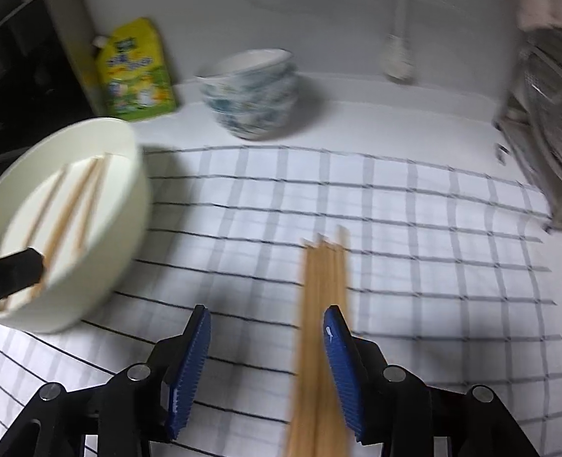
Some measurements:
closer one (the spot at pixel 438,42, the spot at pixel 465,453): spot at pixel 465,453
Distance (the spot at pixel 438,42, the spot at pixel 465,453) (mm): 468
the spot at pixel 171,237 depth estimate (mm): 306
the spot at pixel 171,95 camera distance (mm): 469
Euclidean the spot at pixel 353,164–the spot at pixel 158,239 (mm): 221
